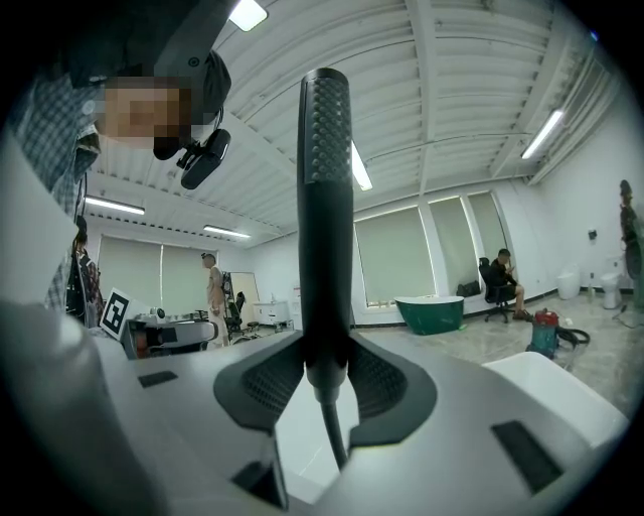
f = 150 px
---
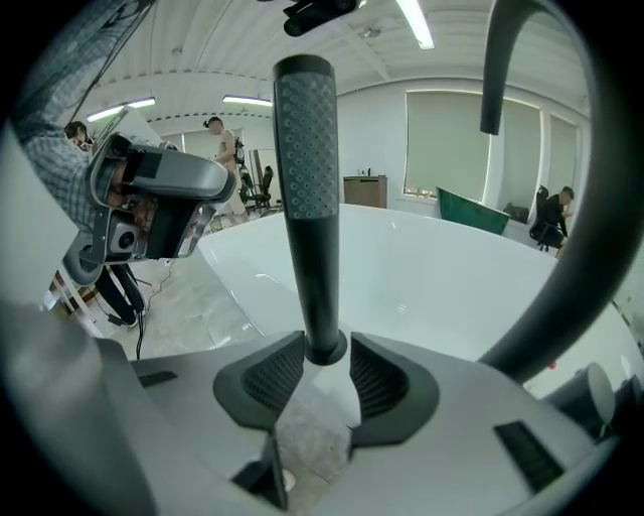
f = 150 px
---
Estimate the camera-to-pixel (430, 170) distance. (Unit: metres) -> 2.53
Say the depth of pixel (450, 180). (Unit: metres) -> 2.34
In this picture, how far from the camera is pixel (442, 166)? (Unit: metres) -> 2.34
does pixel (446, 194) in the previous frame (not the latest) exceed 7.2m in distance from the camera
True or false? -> False.
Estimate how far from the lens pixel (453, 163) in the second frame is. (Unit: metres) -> 2.17
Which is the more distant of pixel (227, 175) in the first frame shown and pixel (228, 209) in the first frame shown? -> pixel (228, 209) in the first frame shown
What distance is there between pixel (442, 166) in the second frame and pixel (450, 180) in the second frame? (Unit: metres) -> 0.33
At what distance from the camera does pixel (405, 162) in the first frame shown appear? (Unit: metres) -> 2.36
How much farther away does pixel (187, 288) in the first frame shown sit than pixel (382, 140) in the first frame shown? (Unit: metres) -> 1.83
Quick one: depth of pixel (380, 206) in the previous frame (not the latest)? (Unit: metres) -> 3.68
